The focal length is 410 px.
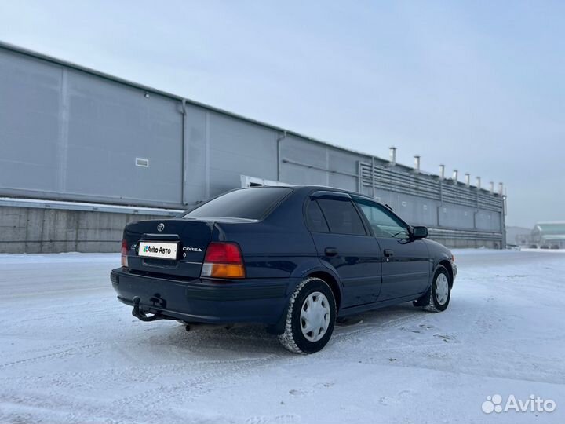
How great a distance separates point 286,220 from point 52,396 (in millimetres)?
1932

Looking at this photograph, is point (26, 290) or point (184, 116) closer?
point (26, 290)

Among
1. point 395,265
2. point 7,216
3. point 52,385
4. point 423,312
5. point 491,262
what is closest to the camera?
point 52,385

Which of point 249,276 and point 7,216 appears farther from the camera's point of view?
point 7,216

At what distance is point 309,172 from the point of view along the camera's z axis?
21172 mm

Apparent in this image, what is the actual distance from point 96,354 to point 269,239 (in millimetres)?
1614

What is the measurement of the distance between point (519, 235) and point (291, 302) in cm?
8571

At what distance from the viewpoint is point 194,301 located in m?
2.85

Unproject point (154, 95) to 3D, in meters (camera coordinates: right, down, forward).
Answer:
(-4.83, -4.39, 15.45)

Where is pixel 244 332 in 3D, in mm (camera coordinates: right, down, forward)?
(-363, 1148, 3912)

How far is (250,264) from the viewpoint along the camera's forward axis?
9.60 ft

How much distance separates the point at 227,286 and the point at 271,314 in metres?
0.43

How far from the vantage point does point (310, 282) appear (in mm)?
3299

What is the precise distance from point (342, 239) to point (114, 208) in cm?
1238

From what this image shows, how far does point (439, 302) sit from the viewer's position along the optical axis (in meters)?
5.21

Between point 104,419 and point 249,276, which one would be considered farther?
point 249,276

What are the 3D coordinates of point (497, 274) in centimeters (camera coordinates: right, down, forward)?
(551, 160, 1054)

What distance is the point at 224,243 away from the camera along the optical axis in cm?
288

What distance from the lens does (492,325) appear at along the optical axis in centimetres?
445

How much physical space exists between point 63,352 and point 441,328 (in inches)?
139

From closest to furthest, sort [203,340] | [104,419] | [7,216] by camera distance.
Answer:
[104,419] < [203,340] < [7,216]

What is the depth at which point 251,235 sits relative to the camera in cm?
299

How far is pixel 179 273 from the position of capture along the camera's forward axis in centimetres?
304
